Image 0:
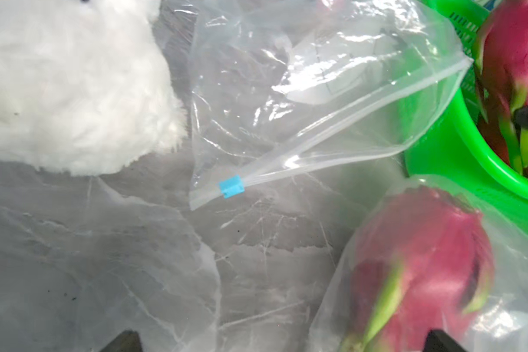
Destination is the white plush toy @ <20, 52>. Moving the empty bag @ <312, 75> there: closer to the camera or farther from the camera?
closer

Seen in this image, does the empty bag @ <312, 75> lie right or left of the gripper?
right

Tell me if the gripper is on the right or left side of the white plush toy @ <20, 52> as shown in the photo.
right

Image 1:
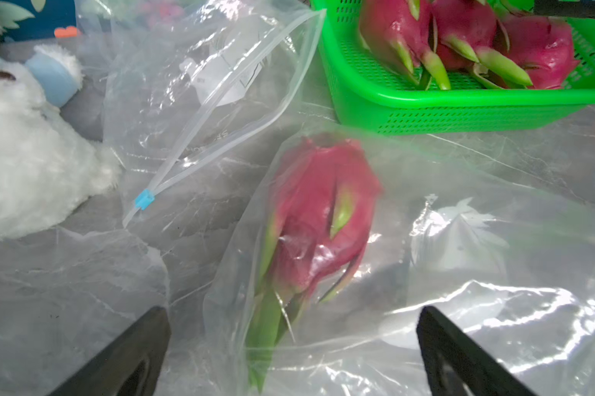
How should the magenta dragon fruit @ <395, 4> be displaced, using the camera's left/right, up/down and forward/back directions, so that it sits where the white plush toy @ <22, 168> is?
30.7 cm to the left / 19.3 cm down / 14.4 cm back

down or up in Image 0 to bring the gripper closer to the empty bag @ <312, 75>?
up

